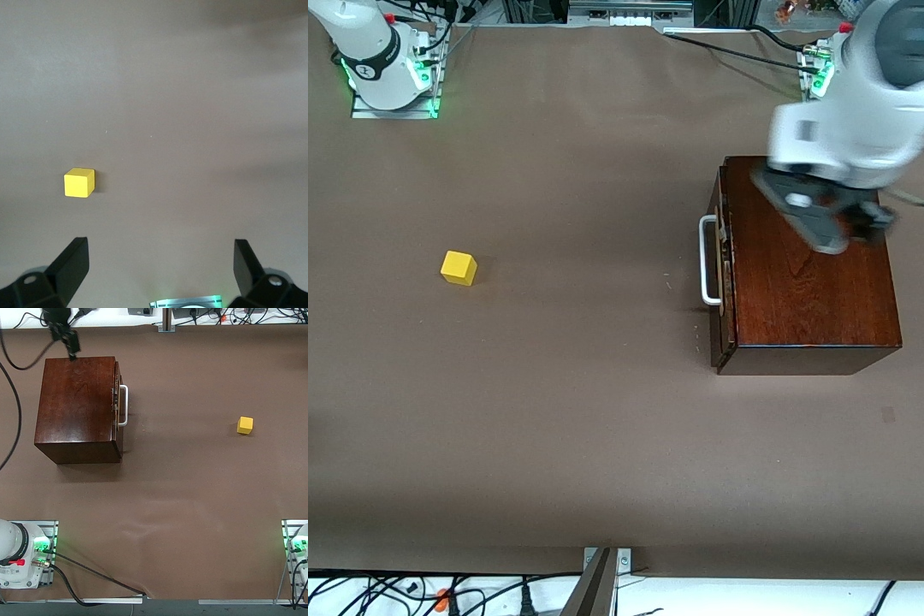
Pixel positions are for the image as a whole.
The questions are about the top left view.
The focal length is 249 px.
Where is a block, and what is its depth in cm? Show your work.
Location: (79, 183)
Edges: (64, 182), (95, 182)
Size in the image = 95 - 64 = 31 px
True size ≈ 6.4 cm
Distance = focal length × true size / size in the image = 249 × 6.4 / 31 = 51.4 cm
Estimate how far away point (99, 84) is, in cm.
51.7
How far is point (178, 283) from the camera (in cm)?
65.3
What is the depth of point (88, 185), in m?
0.531
